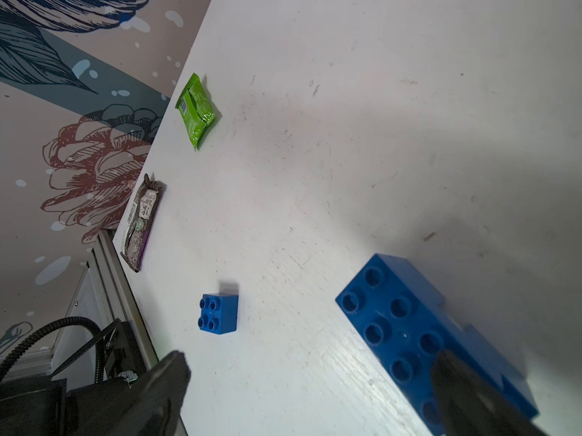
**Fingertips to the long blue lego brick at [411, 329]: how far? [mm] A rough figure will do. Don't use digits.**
Forty-four millimetres

